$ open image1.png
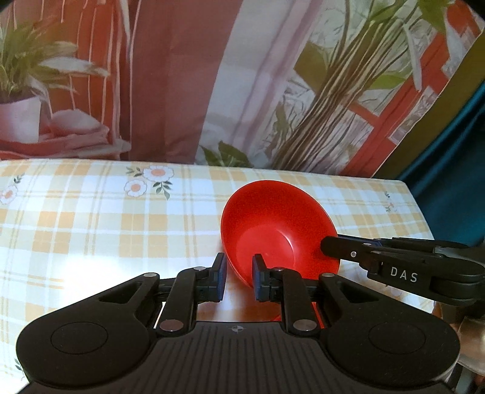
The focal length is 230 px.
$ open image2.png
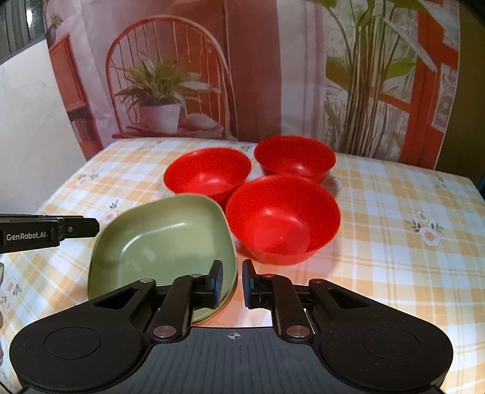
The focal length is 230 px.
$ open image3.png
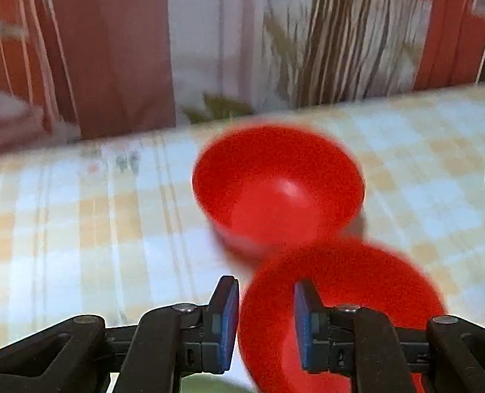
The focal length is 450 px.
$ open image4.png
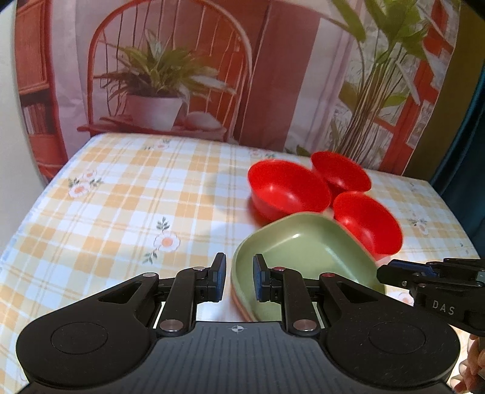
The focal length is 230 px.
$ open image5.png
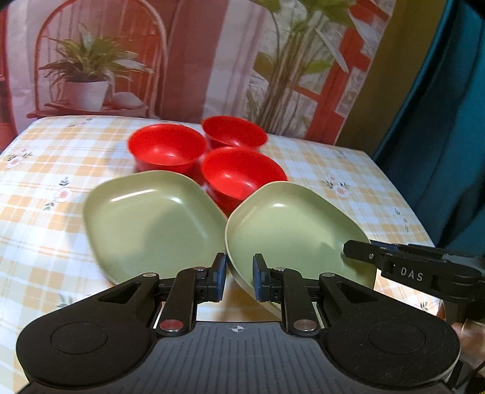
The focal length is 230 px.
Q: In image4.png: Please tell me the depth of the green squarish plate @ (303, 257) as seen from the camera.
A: about 253 mm
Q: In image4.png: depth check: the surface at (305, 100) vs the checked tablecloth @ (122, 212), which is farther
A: the surface at (305, 100)
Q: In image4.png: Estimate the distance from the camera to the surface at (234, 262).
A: about 198 mm
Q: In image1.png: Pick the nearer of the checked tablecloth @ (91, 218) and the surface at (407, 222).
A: the checked tablecloth @ (91, 218)
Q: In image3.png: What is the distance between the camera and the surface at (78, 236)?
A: about 333 mm
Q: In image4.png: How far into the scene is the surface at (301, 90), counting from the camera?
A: about 459 mm
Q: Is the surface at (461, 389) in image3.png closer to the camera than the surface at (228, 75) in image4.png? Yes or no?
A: yes
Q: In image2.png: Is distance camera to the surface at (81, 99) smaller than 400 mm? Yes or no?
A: no
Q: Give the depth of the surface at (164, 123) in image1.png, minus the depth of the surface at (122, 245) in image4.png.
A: 72 mm
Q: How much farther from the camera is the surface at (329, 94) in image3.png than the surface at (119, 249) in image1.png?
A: 323 mm
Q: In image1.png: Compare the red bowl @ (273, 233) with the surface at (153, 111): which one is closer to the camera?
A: the red bowl @ (273, 233)
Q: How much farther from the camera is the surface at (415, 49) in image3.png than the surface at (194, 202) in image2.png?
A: 255 mm
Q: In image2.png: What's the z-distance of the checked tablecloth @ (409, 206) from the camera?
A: about 275 mm
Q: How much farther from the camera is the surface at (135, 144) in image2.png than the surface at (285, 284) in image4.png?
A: 430 mm
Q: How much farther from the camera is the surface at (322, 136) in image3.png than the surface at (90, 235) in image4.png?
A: 94 mm
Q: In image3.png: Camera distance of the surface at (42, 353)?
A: about 81 mm
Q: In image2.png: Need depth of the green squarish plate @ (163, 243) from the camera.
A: about 223 mm
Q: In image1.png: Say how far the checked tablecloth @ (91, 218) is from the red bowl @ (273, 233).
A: about 197 mm
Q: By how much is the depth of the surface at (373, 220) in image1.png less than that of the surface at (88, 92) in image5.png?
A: 113 mm
